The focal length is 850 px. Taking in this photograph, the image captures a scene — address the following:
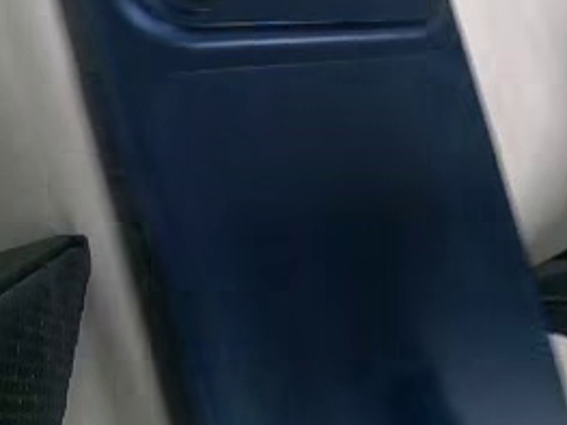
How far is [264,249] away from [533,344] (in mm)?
56

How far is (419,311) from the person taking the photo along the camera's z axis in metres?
0.126

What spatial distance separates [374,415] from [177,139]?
4.6cm

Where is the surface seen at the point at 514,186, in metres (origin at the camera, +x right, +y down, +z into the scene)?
(0.045, -0.005, 0.165)

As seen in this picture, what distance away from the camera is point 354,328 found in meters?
0.117

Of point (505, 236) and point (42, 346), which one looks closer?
point (42, 346)

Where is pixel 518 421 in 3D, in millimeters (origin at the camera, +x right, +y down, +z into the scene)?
(37, 33, 135)

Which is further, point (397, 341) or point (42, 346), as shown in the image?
point (397, 341)

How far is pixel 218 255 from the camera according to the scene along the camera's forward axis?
0.104m

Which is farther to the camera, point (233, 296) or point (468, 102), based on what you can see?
point (468, 102)

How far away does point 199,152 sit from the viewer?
105 millimetres

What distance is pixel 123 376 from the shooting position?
103 mm

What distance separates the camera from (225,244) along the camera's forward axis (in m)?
0.105

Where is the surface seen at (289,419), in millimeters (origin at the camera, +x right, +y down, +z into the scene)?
(1, 26, 106)

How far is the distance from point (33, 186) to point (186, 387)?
0.097 feet

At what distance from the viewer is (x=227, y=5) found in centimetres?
11.2

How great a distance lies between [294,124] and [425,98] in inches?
1.19

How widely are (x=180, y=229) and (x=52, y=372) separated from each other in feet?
0.075

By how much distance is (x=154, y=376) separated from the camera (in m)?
0.105

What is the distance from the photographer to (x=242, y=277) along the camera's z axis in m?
0.106

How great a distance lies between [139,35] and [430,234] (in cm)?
5.5
